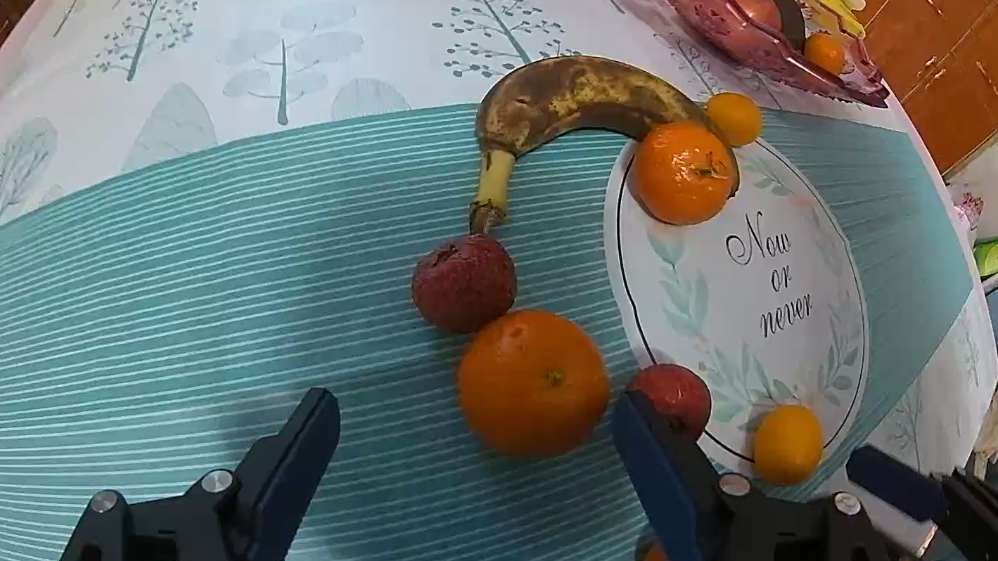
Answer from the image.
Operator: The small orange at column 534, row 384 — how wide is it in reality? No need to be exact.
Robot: It's about 44 millimeters across.
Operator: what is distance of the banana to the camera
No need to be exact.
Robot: 166 millimeters.
